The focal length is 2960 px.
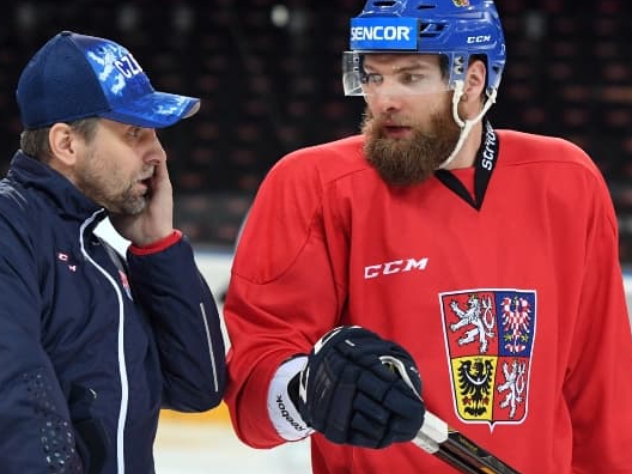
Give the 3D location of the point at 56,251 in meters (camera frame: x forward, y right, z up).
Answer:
(3.82, -0.33, -0.02)

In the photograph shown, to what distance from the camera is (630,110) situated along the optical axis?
52.5ft

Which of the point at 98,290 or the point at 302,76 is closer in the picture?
the point at 98,290

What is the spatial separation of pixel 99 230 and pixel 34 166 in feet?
0.45

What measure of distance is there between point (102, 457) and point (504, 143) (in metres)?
1.06

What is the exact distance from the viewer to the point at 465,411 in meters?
4.24

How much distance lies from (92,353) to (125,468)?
18 centimetres

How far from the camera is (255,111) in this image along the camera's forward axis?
15661 millimetres

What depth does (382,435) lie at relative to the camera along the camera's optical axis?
3.70 m

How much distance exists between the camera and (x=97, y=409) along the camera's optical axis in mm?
3764

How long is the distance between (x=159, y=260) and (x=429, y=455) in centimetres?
48

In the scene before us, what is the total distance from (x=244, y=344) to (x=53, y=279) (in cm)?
57

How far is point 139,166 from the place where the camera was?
13.5ft

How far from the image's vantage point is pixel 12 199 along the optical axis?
12.6 ft

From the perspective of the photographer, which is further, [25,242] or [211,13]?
[211,13]

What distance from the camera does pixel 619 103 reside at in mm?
15992

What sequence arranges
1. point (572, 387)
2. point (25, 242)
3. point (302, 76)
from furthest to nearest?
point (302, 76), point (572, 387), point (25, 242)

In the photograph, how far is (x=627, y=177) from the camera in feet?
49.5

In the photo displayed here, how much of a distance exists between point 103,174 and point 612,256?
35.4 inches

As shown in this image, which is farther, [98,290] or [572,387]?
[572,387]

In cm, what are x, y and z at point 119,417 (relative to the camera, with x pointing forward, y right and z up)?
(382, -25, -23)

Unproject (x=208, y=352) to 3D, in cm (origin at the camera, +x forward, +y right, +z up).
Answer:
(421, -15, -16)

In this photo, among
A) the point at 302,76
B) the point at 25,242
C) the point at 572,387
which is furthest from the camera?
the point at 302,76
